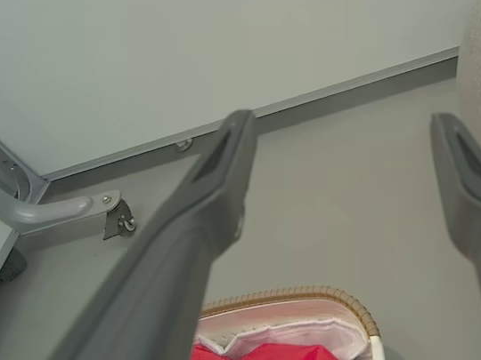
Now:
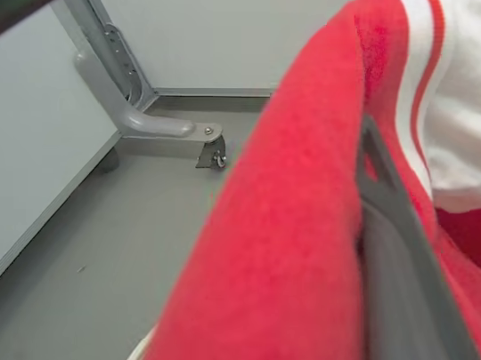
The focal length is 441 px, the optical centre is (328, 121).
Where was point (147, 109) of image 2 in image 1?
[41, 199]
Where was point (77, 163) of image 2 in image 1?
out of view
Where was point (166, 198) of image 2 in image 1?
[82, 281]
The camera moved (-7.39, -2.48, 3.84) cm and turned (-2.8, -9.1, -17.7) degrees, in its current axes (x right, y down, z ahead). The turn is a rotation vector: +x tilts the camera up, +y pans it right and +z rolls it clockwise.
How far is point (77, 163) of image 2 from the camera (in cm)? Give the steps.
Same point in image 1: out of view, so can't triangulate
Depth by eye ~ 79.3 cm
